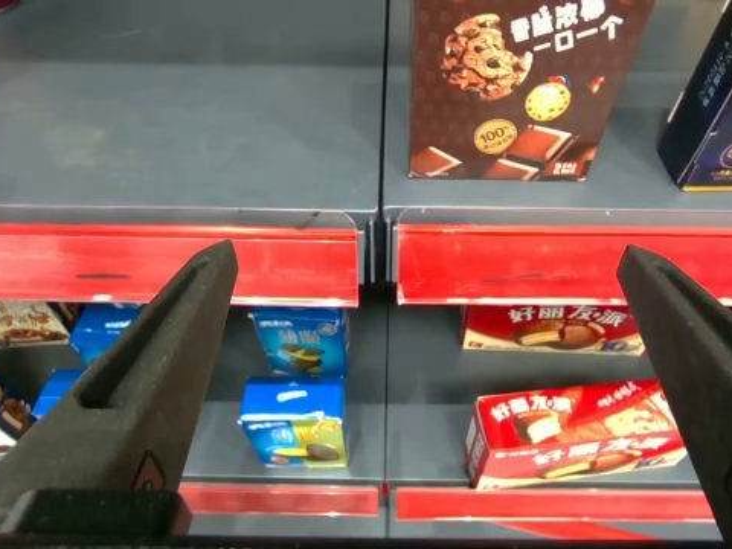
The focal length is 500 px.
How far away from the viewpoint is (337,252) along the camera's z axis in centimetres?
24.2

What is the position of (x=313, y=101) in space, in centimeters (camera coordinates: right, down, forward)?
(-3.1, -10.4, 30.0)

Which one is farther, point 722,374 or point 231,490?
point 231,490

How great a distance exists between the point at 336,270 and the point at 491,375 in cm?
42.4

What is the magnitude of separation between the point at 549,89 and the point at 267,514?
53.1cm

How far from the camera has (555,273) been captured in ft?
0.79

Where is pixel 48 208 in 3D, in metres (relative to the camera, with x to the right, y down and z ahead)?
(-0.153, -0.032, 0.249)

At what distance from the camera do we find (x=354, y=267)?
245 mm

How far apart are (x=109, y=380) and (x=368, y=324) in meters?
0.59

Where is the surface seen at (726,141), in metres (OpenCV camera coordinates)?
(0.167, -0.062, 0.220)

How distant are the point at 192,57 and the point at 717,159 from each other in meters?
0.32

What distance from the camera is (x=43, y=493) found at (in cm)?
6.3

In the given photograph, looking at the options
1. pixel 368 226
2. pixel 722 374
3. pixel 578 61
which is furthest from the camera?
pixel 368 226

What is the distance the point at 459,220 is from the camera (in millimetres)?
238

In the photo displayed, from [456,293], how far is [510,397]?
290 mm

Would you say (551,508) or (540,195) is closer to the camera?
(540,195)

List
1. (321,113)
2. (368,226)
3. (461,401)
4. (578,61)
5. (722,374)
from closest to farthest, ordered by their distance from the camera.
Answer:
(722,374) → (578,61) → (368,226) → (321,113) → (461,401)

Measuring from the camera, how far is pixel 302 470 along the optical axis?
55.0cm

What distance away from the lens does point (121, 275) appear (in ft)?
0.83

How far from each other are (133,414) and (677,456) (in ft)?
1.97

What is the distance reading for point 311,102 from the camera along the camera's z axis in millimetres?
299

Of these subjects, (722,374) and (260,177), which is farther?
(260,177)

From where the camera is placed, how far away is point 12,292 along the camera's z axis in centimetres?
26.0
